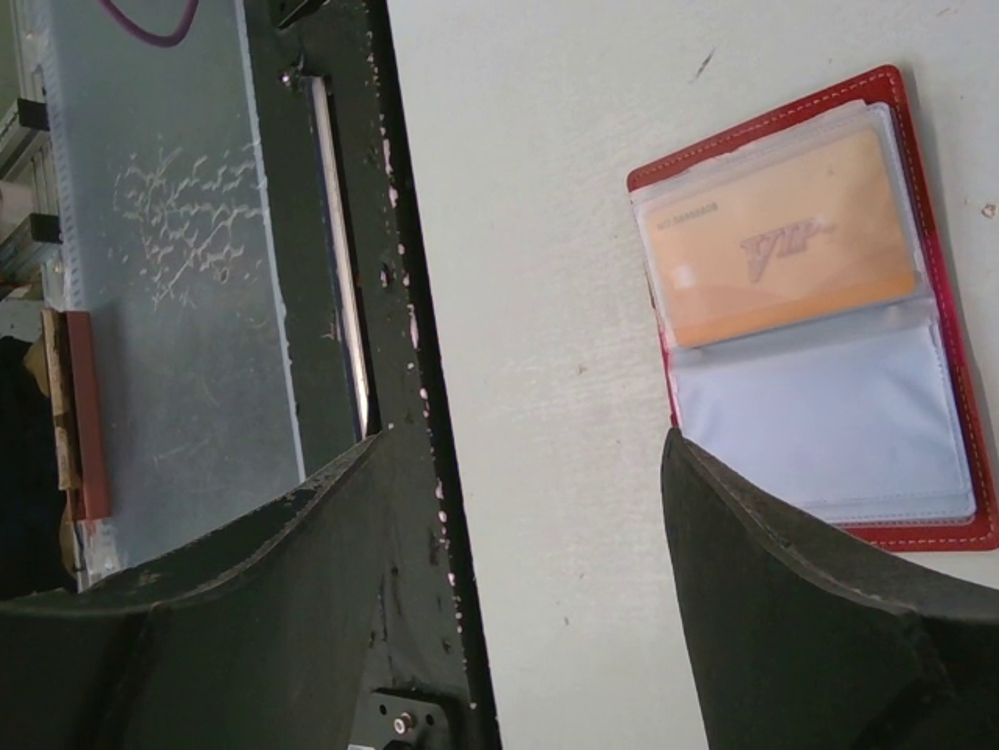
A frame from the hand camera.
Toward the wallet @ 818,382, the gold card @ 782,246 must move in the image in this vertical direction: down.
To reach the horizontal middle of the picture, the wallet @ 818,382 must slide left.
